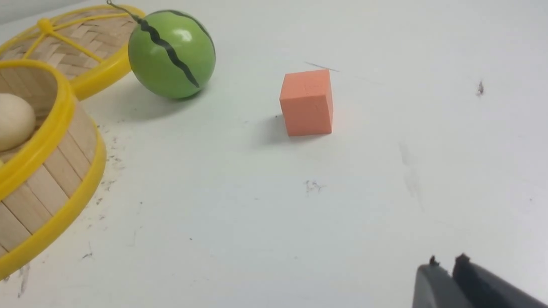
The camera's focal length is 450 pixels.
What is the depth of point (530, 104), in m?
0.305
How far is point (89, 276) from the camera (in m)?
0.298
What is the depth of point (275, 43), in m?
0.454
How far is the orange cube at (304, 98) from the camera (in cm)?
32.9
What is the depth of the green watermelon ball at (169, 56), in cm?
37.6
